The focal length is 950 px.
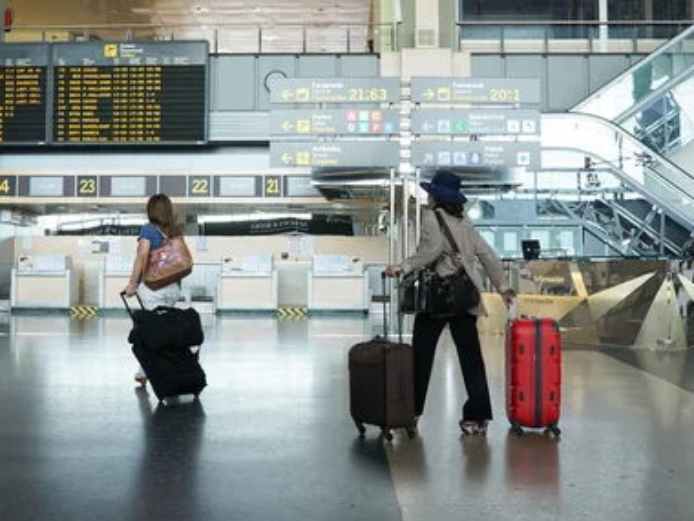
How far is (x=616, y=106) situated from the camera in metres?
17.5

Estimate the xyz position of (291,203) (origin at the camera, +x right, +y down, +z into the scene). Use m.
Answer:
(-1.11, -1.13, 18.90)

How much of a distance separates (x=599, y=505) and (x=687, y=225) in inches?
514

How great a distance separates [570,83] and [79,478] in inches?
624

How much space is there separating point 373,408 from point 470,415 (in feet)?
2.09

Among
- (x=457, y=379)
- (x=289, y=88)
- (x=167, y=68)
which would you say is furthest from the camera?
(x=167, y=68)

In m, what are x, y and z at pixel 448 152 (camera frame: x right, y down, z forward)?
(1.49, -1.58, 13.99)

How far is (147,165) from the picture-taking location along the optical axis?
61.4ft

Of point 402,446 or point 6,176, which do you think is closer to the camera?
point 402,446

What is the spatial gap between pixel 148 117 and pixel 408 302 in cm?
1297

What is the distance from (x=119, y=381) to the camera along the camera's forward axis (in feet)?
26.0

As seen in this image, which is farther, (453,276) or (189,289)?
(189,289)

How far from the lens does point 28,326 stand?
1493 cm

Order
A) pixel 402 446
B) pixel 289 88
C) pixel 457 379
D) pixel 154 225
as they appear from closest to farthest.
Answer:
pixel 402 446, pixel 154 225, pixel 457 379, pixel 289 88

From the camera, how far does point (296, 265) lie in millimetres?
19691

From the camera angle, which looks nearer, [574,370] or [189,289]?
[574,370]

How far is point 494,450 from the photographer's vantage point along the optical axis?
5.08 meters

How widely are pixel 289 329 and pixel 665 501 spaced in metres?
10.7

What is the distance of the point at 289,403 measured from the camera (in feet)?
22.0

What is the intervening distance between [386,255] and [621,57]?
5984 millimetres

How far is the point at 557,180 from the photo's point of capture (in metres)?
17.0

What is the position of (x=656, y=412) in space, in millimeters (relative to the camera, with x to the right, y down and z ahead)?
(2053, 1004, 6421)

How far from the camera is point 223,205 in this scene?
63.0ft
